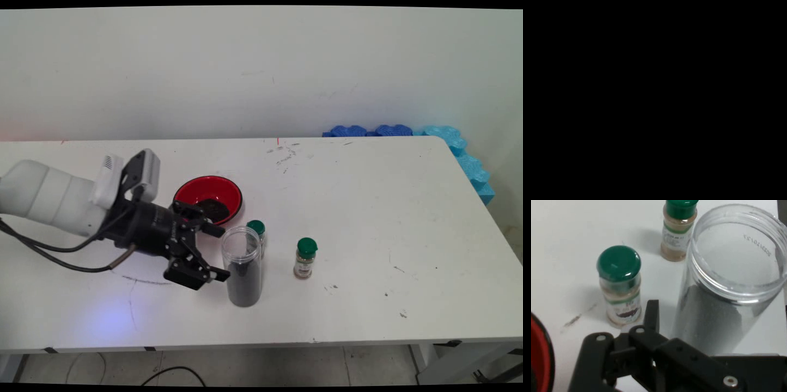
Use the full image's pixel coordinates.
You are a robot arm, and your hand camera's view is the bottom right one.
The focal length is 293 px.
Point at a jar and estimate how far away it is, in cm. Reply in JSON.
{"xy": [730, 290], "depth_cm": 16.2}
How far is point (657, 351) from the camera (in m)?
0.118
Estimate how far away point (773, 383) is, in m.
0.102
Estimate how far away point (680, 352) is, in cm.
11.1
